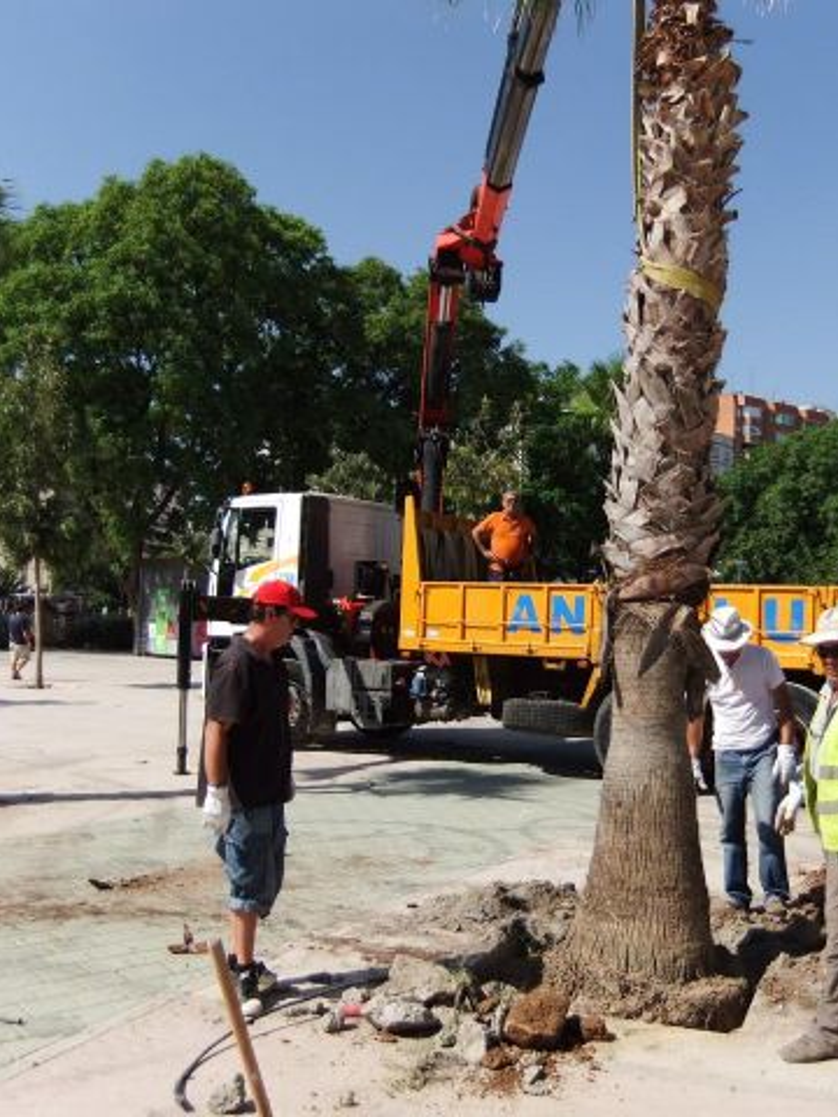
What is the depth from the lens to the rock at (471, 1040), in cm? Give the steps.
Opposite edges: (469, 1015), (469, 1065)
Real span parallel to the image plane ≈ 19.0 cm
Span in the image = 1065 - 1015 = 50 px
Focal length ≈ 1230 px
Distance from the camera = focal length * real span / span in the image = 1230 * 19.0 / 50 = 467.4 cm
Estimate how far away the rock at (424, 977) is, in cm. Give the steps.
Opposite edges: (387, 970), (460, 990)
Real span parallel to the image plane ≈ 31.9 cm
Span in the image = sqrt((460 - 387)^2 + (990 - 970)^2) = 76 px
Distance from the camera = focal length * real span / span in the image = 1230 * 31.9 / 76 = 516.3 cm
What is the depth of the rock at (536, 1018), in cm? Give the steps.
Opposite edges: (503, 1018), (568, 1018)
Real span parallel to the image plane ≈ 24.8 cm
Span in the image = 568 - 503 = 65 px
Distance from the camera = focal length * real span / span in the image = 1230 * 24.8 / 65 = 469.3 cm
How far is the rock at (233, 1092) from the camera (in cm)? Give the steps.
Opposite edges: (207, 1108), (248, 1091)
Real span parallel to the image plane ≈ 15.3 cm
Span in the image = sqrt((248 - 207)^2 + (1108 - 1091)^2) = 44 px
Distance from the camera = focal length * real span / span in the image = 1230 * 15.3 / 44 = 427.7 cm
